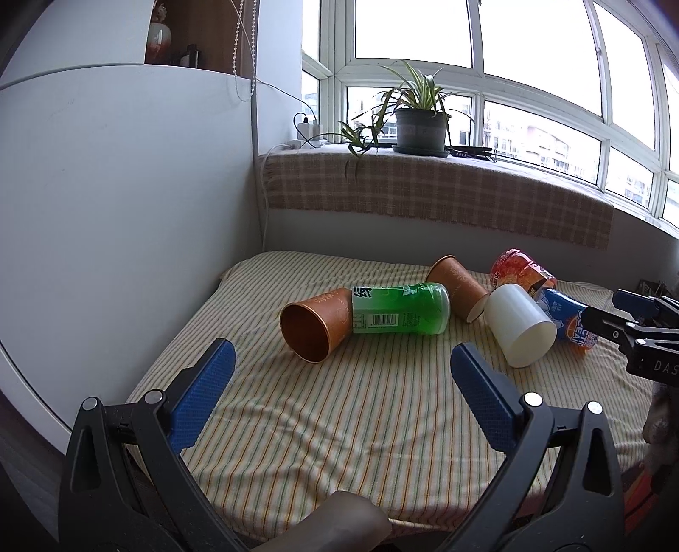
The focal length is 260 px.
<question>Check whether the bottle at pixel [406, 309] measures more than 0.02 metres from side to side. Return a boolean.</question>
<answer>True</answer>
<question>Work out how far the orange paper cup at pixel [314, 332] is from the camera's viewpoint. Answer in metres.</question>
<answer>Relative to the camera, the orange paper cup at pixel [314, 332] sits at a depth of 0.309 metres.</answer>
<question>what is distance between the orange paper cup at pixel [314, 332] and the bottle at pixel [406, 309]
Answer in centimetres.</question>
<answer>Straight-line distance, the orange paper cup at pixel [314, 332] to the bottle at pixel [406, 309]: 11.3 centimetres.</answer>
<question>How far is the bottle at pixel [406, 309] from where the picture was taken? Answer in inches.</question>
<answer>The bottle at pixel [406, 309] sits 11.3 inches from the camera.</answer>
